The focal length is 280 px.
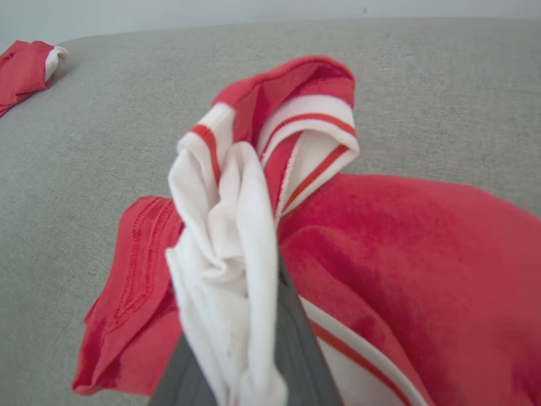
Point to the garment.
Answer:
(428, 253)

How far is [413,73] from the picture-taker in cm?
21.3

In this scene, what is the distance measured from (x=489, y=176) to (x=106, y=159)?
291 mm

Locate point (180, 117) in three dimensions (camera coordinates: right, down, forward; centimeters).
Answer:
(-8.4, -7.9, 24.9)

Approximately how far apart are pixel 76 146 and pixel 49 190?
0.175 feet

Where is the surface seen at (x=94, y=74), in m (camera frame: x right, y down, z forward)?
(-0.228, -0.167, 0.336)

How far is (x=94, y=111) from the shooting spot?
0.955ft

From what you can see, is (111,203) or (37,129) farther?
(37,129)

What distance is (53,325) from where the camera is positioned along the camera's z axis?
7.26 inches

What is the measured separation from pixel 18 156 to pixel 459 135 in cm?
42.4

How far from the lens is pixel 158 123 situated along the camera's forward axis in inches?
9.95

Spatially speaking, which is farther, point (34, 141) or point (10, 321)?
point (34, 141)

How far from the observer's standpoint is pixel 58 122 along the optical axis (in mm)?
300

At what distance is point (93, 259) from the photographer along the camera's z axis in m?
0.199

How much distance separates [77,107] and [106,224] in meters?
0.188

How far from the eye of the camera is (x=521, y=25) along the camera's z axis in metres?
0.224

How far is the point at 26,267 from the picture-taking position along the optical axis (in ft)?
0.703

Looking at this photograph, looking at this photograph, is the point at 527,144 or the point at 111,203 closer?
the point at 527,144
